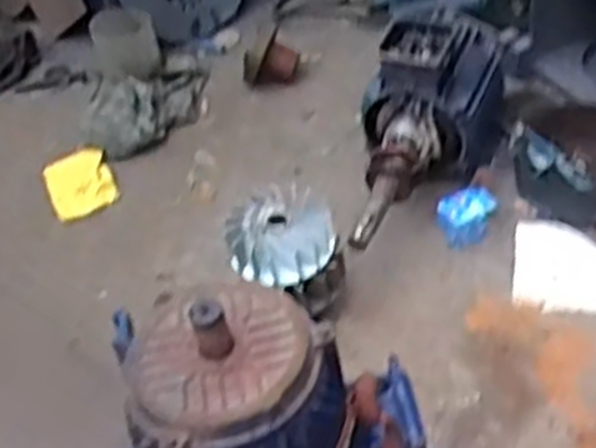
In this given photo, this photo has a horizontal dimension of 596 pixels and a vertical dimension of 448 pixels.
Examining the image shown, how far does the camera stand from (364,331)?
4.020 feet

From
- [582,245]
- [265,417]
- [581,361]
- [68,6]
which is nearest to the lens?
[265,417]

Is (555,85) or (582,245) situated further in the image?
(555,85)

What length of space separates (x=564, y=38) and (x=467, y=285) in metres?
0.529

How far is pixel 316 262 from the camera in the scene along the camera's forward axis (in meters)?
1.162

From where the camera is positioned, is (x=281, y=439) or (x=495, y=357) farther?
(x=495, y=357)

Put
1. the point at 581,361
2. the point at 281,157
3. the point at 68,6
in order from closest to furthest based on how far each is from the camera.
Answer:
the point at 581,361 → the point at 281,157 → the point at 68,6

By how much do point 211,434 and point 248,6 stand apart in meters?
1.219

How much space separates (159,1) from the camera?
1.654 m

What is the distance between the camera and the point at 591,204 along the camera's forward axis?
4.189 ft

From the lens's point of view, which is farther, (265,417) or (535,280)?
(535,280)

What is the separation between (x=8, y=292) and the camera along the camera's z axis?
57.70 inches

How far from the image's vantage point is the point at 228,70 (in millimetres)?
1643

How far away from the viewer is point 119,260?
57.52 inches

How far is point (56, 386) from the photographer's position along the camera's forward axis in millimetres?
1571

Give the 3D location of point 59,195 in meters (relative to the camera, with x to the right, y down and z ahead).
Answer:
(-0.355, -0.043, 1.416)

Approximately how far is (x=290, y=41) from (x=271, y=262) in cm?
63.6

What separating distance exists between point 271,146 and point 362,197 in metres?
0.233

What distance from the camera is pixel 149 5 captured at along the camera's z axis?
163.3 centimetres

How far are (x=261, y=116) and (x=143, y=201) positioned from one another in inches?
10.19

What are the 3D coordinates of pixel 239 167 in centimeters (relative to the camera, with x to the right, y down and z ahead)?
(-9.1, -8.8, 146.7)

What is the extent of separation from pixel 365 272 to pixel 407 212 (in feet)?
0.380

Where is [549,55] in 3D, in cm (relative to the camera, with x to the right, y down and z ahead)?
(42.7, -28.7, 156.6)
